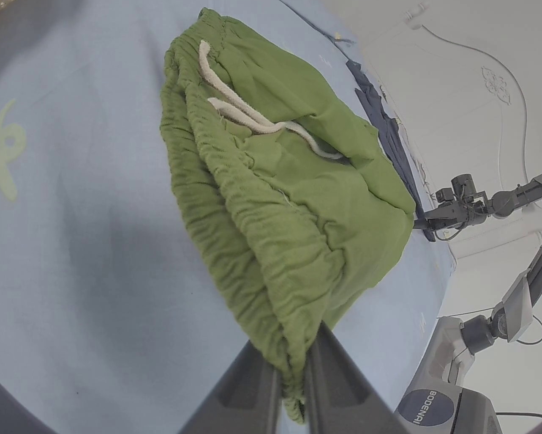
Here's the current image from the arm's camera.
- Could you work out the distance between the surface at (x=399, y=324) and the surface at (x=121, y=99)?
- 38.3 centimeters
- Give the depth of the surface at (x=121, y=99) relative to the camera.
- 11.6 centimeters
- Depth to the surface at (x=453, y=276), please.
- 69.9 centimeters
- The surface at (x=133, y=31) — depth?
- 13.2 centimeters
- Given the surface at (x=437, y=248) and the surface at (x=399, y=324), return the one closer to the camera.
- the surface at (x=399, y=324)
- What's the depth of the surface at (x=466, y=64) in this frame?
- 67.1 centimeters
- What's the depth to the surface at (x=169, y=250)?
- 11.3 centimeters
